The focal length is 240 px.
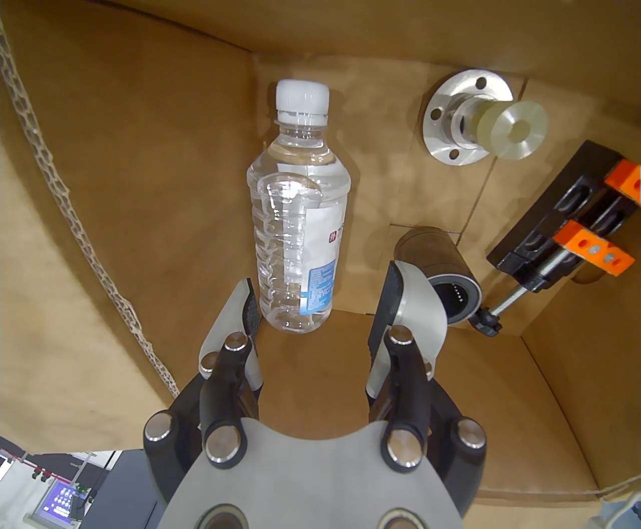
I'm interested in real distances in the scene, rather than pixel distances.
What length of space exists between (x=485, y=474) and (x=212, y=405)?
0.688 ft

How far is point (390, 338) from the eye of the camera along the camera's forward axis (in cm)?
8.2

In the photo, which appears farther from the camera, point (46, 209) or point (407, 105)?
point (407, 105)

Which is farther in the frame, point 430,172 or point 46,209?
point 430,172

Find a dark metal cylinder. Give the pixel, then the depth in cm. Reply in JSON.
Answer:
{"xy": [440, 260], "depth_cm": 16.8}

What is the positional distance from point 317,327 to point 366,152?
158mm

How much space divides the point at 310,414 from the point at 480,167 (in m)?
0.23

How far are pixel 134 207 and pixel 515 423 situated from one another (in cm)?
29.8

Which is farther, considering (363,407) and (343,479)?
(363,407)

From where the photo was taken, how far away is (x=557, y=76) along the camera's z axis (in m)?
0.12

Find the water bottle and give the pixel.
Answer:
[298,215]

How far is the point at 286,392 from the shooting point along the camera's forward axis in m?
0.19

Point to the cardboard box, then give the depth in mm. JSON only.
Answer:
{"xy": [126, 200], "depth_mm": 86}

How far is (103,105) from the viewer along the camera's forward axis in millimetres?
71

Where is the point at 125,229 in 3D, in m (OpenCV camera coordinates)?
(-0.070, -0.014, 0.088)

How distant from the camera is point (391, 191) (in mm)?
196

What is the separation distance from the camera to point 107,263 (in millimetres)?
83

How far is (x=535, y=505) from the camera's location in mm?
149

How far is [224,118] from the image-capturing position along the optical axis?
0.14 m

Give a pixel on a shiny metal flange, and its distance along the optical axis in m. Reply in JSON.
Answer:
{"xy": [465, 116], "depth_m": 0.140}

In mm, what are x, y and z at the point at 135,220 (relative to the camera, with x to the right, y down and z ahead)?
(-69, -18, 92)

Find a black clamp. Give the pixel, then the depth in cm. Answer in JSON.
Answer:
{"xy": [563, 218], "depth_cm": 15.8}
